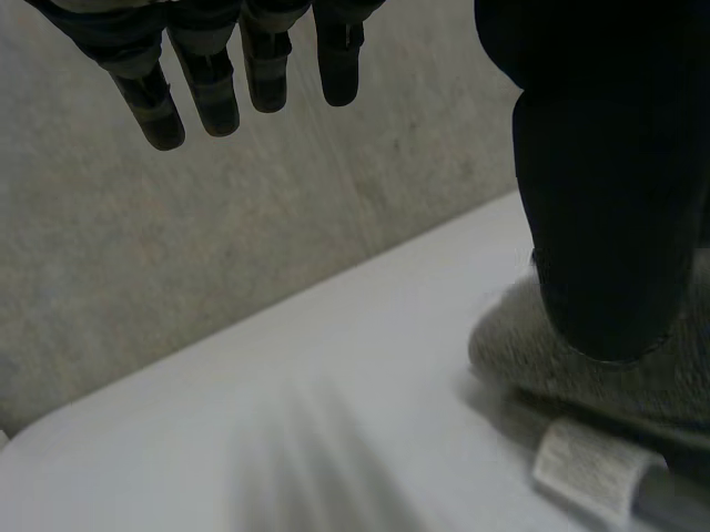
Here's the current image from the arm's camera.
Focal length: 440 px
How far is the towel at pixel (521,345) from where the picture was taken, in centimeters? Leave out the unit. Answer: 24.2
